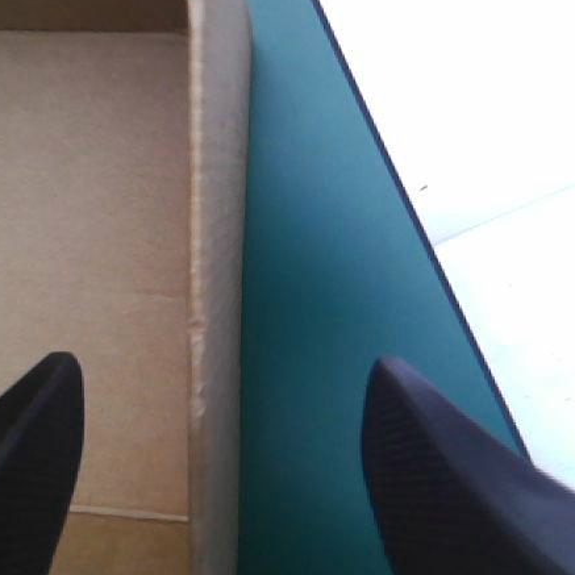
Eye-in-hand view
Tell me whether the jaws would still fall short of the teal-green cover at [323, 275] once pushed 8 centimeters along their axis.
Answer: yes
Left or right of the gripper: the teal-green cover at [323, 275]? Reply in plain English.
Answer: For alignment with the teal-green cover at [323, 275], the direction of travel is right.
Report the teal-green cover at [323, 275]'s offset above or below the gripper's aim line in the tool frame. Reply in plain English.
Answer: In gripper coordinates, the vertical correction needed to align with the teal-green cover at [323, 275] is 2.3 centimeters down.
